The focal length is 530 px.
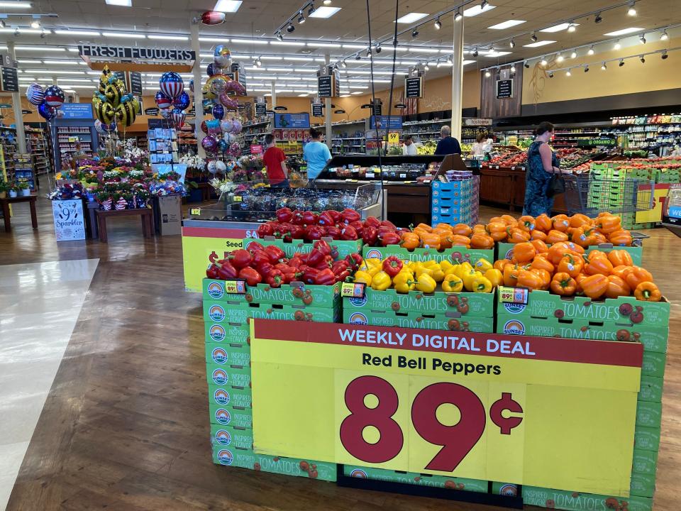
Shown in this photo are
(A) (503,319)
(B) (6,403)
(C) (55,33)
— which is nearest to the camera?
(A) (503,319)

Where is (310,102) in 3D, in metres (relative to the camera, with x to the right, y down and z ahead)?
(-1.84, -9.35, 32.31)

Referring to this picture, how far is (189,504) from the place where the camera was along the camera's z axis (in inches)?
87.0

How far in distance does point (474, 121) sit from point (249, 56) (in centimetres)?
801

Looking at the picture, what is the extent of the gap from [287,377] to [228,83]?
26.9 feet

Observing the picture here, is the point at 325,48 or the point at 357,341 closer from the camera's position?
the point at 357,341

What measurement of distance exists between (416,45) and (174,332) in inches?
559

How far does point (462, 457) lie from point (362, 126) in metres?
20.1

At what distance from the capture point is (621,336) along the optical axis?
6.38 feet

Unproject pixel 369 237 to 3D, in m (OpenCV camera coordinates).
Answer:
(0.17, -0.11, 3.12)

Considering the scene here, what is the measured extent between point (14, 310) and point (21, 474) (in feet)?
10.0

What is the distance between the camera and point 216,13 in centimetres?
1031

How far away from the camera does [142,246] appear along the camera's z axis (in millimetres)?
8117

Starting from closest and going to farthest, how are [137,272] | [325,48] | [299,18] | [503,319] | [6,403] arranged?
[503,319] → [6,403] → [137,272] → [299,18] → [325,48]

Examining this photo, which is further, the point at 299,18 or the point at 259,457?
the point at 299,18

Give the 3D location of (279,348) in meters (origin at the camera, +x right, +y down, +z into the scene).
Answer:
(-0.26, 0.40, 2.25)

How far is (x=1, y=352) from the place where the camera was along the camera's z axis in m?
3.96

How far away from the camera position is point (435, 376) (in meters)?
2.11

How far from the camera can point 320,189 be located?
5359 mm

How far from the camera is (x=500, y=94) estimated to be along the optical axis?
14.1 m

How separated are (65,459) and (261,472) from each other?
990mm

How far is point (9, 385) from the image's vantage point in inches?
134

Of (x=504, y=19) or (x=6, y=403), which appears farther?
(x=504, y=19)
